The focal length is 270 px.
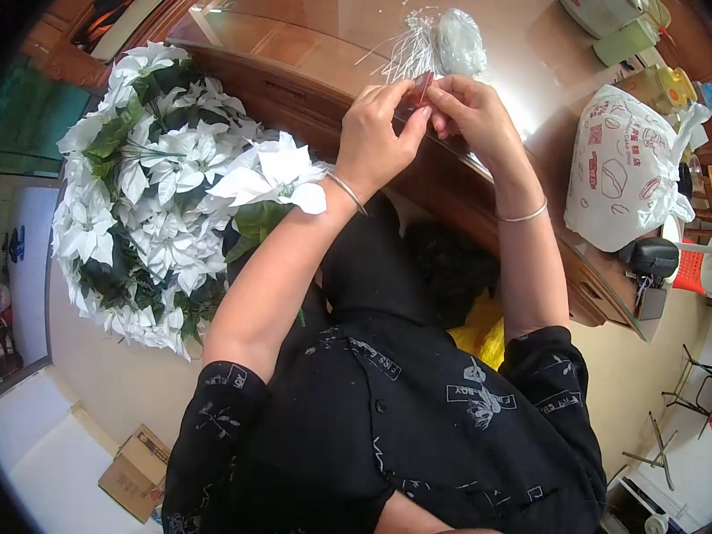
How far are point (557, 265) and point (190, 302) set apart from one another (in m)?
0.78

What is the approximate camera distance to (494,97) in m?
0.21

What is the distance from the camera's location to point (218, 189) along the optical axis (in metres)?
0.27

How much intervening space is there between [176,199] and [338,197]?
41.9 centimetres

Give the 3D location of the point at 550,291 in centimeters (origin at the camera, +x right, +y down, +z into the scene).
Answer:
(21.2, 2.7, 24.3)

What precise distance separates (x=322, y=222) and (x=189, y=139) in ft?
1.17

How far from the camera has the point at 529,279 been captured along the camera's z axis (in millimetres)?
257

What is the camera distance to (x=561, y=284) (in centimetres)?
24.2

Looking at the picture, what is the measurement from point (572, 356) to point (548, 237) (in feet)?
0.44

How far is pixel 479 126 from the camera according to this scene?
212 mm

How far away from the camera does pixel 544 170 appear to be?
0.30m

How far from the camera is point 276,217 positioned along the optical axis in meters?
0.28

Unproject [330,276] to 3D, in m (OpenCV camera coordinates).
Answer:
(-0.038, 0.014, 0.398)

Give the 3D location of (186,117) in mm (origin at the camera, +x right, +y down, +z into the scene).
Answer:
(-345, -298, 408)

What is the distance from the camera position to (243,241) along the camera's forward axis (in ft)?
1.19

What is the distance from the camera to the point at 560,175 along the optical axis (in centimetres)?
29.7
